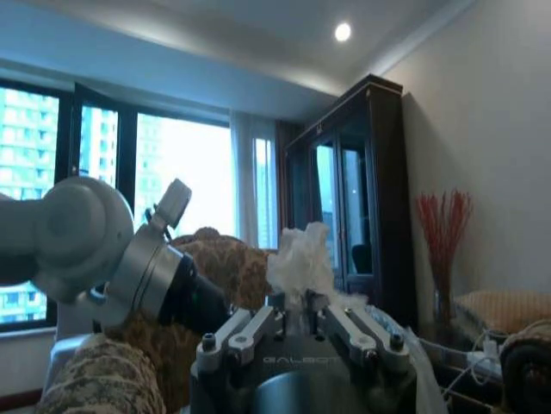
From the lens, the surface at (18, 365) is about 2.6 metres away.
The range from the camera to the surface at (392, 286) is 2.3 metres.
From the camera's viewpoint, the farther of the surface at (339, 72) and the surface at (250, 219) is the surface at (250, 219).
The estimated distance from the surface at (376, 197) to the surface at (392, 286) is 0.6 metres.
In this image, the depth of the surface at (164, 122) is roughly 3.5 metres.
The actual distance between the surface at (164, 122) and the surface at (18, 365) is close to 2.3 metres.
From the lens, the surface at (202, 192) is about 3.7 metres away.
